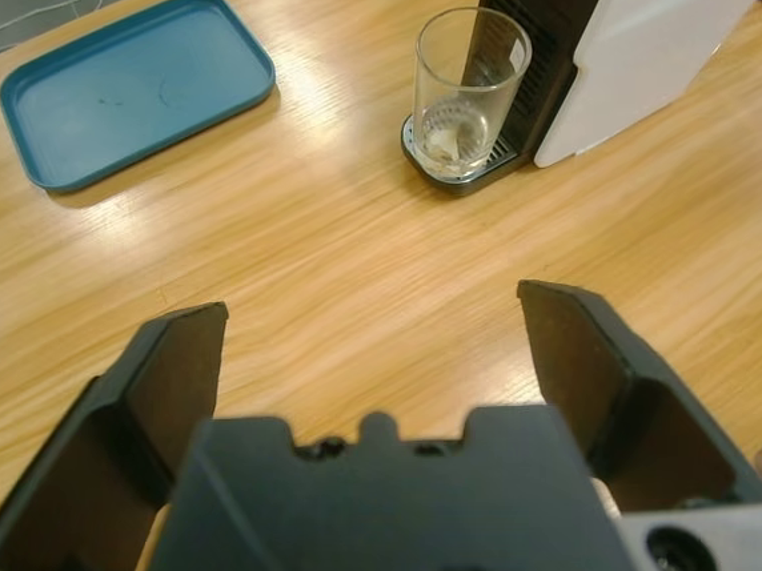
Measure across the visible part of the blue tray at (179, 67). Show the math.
Actual span: about 24.1 cm
Opposite edges: (17, 143), (250, 31)
Span in pixels = sqrt((250 - 17)^2 + (143 - 31)^2) = 259 px
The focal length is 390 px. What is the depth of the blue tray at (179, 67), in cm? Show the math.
Depth = focal length * actual span / span in pixels = 390 * 24.1 / 259 = 36.3 cm
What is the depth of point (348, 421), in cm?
28.5
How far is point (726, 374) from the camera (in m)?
0.294
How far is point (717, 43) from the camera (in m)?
0.307
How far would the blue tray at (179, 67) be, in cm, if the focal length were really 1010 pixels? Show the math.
Depth = focal length * actual span / span in pixels = 1010 * 24.1 / 259 = 94.0 cm
